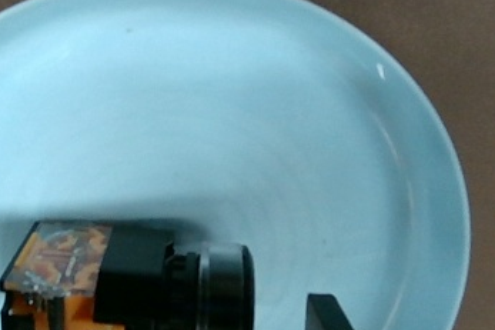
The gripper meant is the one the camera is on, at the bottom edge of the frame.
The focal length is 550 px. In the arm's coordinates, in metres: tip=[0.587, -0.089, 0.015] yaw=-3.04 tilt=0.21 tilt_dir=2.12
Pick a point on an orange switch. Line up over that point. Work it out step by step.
Orange switch: at (123, 297)
Spot straight below the gripper: (142, 324)
Error right in the image ≈ -0.004 m
Error up in the image ≈ 0.019 m
Image right, in the arm's axes = (cos(yaw), sin(yaw)) = (cos(-3.04), sin(-3.04)) = (-0.995, -0.101)
Image up, in the arm's axes = (-sin(yaw), cos(yaw)) = (0.101, -0.995)
Move = error right × image right + error up × image up = -0.004 × (-0.995, -0.101) + 0.019 × (0.101, -0.995) = (0.006, -0.019) m
New position = tip + move = (0.587, -0.089) + (0.006, -0.019) = (0.593, -0.108) m
Distance to move = √(0.006² + (-0.019)²) = 0.01992 m
Already lined up (within 0.02 m)? 0.01992 < 0.02, so yes
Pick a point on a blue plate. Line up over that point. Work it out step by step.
Blue plate: at (144, 95)
Spot straight below the gripper: (142, 324)
Error right in the image ≈ 0.005 m
Error up in the image ≈ 0.066 m
Image right, in the arm's axes = (cos(yaw), sin(yaw)) = (cos(-3.04), sin(-3.04)) = (-0.995, -0.101)
Image up, in the arm's axes = (-sin(yaw), cos(yaw)) = (0.101, -0.995)
Move = error right × image right + error up × image up = 0.005 × (-0.995, -0.101) + 0.066 × (0.101, -0.995) = (0.002, -0.066) m
New position = tip + move = (0.587, -0.089) + (0.002, -0.066) = (0.589, -0.155) m
Distance to move = √(0.002² + (-0.066)²) = 0.066 m
Already lined up (within 0.02 m)? 0.066 ≥ 0.02, so no
